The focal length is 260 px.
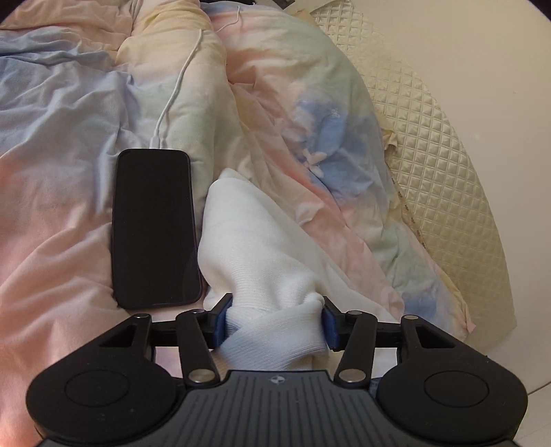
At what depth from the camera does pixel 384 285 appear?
0.592 meters

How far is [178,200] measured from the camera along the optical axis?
22.0cm

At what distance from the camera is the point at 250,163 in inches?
12.93

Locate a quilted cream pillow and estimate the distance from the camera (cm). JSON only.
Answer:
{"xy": [441, 162], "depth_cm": 80.7}

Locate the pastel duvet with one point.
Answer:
(69, 113)

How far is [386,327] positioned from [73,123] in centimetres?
29.5

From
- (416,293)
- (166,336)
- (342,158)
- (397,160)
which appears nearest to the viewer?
(166,336)

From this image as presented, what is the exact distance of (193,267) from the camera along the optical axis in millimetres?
208

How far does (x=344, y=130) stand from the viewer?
1.615 feet

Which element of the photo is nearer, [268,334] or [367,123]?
[268,334]

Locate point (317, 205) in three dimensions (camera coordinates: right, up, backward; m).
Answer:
(0.067, 0.056, -0.428)

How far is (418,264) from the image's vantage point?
0.733 metres

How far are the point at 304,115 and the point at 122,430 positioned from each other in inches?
20.53

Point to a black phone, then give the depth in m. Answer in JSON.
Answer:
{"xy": [155, 227], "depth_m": 0.201}

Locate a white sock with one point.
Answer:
[255,254]

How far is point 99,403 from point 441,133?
1.088 metres

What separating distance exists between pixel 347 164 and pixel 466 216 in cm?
67.7

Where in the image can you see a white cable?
(173, 93)

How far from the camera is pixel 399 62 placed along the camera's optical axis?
75.9 centimetres

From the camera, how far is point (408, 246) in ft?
2.377

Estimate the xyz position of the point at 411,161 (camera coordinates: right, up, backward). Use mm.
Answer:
(502, 287, -844)

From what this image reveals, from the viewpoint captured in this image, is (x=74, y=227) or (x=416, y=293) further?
(x=416, y=293)
